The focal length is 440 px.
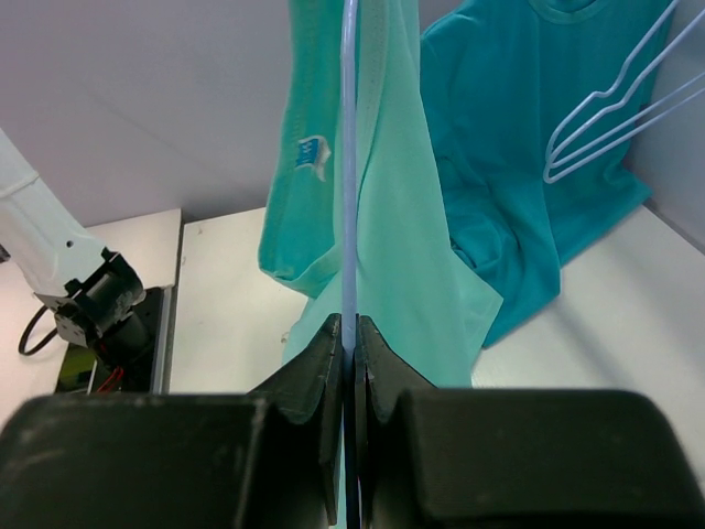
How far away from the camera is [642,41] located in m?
0.572

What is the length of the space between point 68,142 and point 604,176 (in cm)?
81.3

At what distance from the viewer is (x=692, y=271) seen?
21.83 inches

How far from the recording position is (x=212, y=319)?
1.864 ft

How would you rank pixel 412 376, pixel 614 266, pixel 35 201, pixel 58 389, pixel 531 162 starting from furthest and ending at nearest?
pixel 531 162, pixel 614 266, pixel 58 389, pixel 35 201, pixel 412 376

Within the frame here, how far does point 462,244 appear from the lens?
59.4 centimetres

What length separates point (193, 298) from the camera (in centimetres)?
59.8

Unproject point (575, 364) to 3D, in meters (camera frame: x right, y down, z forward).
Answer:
(0.249, 0.111, 0.473)

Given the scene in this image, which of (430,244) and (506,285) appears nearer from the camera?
(430,244)

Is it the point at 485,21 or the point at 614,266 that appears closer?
the point at 485,21

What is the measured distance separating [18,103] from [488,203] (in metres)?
0.669

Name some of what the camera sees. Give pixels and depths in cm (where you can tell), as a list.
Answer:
- t-shirt (397, 255): 21.6 cm
- white tag (312, 152)

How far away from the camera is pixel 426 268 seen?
22.1 cm

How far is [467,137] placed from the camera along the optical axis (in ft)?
1.905

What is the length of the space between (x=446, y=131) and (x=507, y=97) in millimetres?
92

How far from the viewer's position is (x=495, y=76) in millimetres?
526

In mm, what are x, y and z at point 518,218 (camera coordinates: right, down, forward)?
(238, -62, 609)

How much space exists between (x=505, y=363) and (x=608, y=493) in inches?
19.27
